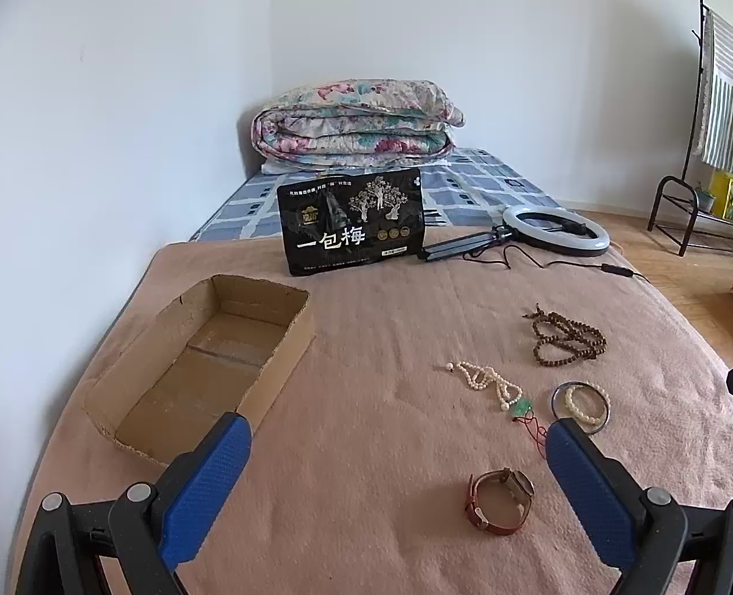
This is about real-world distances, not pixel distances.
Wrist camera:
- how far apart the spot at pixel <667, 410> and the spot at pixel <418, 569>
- roughly 34.1 cm
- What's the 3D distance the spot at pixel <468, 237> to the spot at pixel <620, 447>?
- roughly 43.8 cm
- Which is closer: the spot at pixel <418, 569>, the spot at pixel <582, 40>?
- the spot at pixel <418, 569>
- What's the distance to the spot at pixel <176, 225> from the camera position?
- roughly 73.5 cm
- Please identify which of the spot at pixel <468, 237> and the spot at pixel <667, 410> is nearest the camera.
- the spot at pixel <667, 410>
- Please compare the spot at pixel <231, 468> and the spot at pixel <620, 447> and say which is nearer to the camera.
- the spot at pixel <231, 468>
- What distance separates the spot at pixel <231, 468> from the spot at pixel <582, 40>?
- roughly 216.5 cm
